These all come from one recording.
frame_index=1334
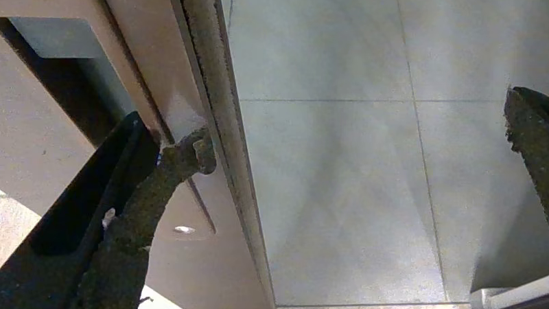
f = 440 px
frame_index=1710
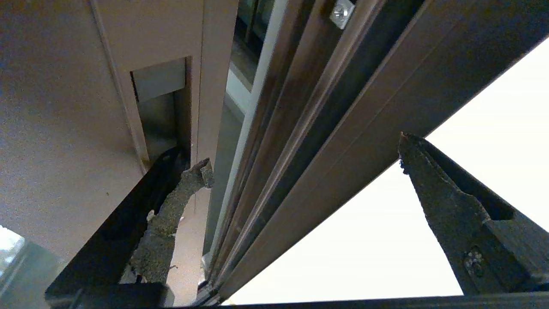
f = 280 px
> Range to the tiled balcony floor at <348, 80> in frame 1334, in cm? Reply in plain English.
Close to 132 centimetres.
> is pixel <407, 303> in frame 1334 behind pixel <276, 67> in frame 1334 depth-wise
No.
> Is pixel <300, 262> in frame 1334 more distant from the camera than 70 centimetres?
Yes.
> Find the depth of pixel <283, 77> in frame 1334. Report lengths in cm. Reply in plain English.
133 centimetres or so.
